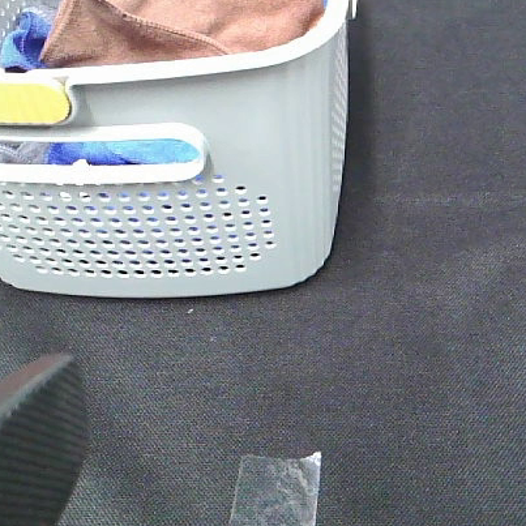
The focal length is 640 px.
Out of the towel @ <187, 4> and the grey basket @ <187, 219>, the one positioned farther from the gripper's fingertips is the towel.
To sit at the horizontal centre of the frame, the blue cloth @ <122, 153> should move right.
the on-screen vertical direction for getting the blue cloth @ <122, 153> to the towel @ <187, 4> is up
